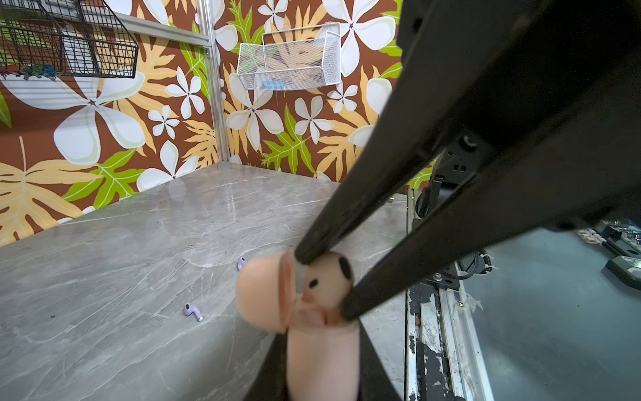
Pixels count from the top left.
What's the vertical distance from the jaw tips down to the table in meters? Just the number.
0.194
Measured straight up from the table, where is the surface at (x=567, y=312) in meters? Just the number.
0.000
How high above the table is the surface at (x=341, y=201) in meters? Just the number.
0.254
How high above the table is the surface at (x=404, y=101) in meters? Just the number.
0.277
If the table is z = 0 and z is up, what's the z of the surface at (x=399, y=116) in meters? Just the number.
0.274
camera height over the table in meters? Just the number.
0.280
